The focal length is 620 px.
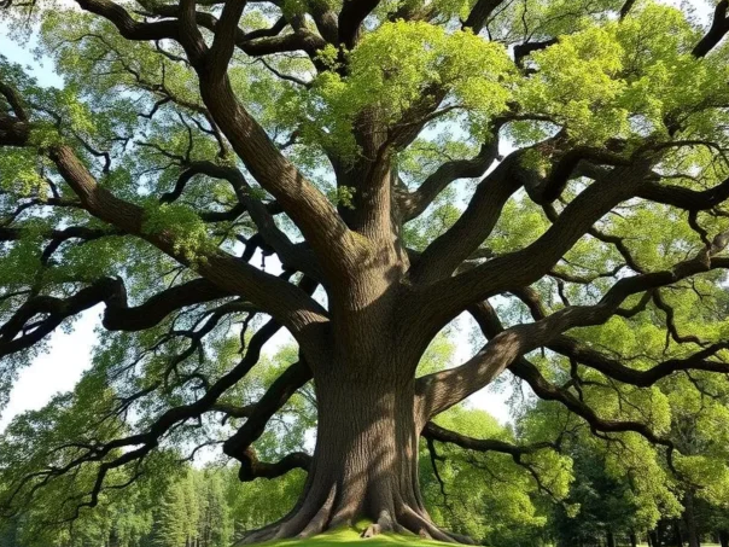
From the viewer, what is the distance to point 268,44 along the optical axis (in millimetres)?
11366

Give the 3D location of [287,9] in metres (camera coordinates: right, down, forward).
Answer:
(-1.28, -4.41, 10.10)

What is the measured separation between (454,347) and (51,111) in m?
20.7

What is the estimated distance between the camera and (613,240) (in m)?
12.7

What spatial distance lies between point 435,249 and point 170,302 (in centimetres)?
475

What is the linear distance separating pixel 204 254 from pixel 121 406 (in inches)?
271

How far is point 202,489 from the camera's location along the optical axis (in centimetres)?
7755

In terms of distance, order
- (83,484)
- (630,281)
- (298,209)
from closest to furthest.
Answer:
(298,209)
(630,281)
(83,484)

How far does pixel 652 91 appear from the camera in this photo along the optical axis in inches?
282

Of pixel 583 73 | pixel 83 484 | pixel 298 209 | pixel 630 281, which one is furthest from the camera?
pixel 83 484

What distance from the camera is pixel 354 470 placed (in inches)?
342

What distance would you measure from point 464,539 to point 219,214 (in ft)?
25.2

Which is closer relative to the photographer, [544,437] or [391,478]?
[391,478]

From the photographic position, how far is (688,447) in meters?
27.4

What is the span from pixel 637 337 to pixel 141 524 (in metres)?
53.3

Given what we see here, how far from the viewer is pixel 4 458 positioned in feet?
41.5

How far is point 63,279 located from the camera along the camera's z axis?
9888 millimetres

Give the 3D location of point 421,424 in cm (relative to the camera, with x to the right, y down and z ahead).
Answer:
(91, 242, 1000)

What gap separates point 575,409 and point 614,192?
5577mm

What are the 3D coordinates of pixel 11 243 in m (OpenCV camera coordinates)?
(-6.75, -0.58, 11.41)

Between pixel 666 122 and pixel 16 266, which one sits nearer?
pixel 666 122

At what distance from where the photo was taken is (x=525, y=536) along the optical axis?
40551 millimetres

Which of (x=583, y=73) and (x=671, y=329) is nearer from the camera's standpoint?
(x=583, y=73)
